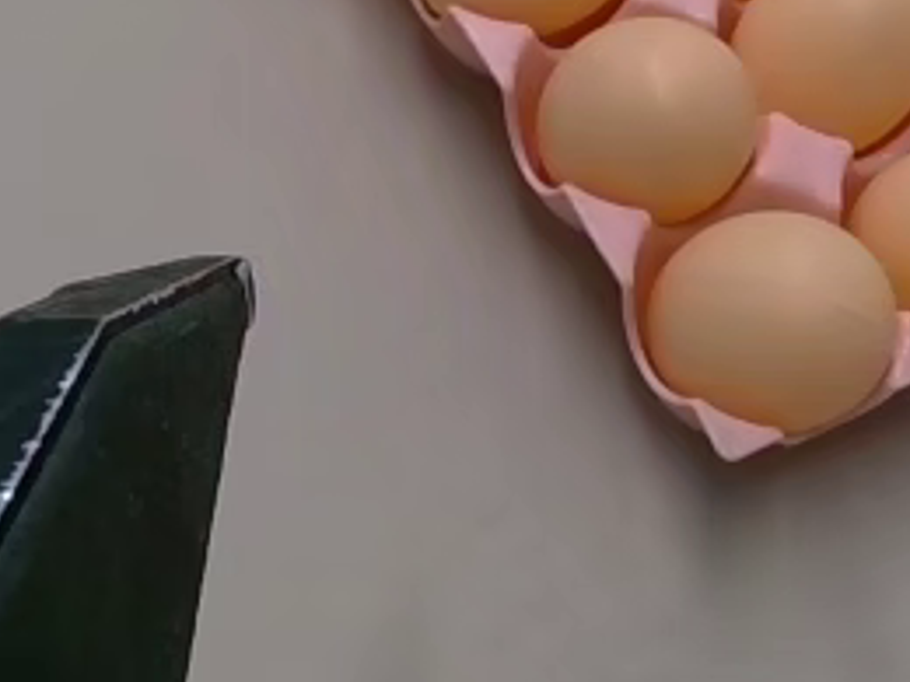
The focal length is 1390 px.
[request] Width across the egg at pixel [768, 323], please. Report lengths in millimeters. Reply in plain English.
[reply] For the egg at pixel [768, 323], the width is 42 mm.
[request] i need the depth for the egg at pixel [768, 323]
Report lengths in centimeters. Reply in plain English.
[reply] The range from the camera to the egg at pixel [768, 323] is 22.6 cm.
